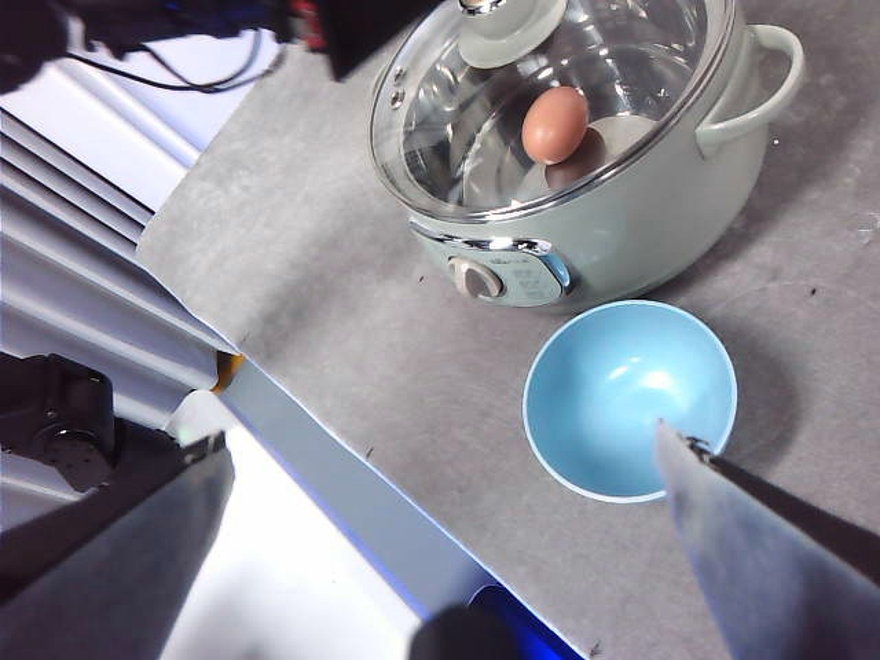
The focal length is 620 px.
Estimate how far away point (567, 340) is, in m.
0.39
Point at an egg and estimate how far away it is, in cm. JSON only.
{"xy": [557, 124], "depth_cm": 42.7}
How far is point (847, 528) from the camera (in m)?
0.09
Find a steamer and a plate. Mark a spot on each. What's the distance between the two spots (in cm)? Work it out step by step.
Steamer: at (605, 193), depth ≈ 32.8 cm
Plate: at (631, 399), depth ≈ 39.5 cm
Gap across the image ≈ 12.1 cm
Depth gap = 39.5 - 32.8 = 6.7 cm
Distance = sqrt(gap across the image^2 + depth gap^2) = sqrt(12.1^2 + 6.7^2) = 13.8 cm
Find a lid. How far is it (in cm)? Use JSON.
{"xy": [550, 96], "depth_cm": 43.3}
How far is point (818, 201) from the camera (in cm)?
39.9
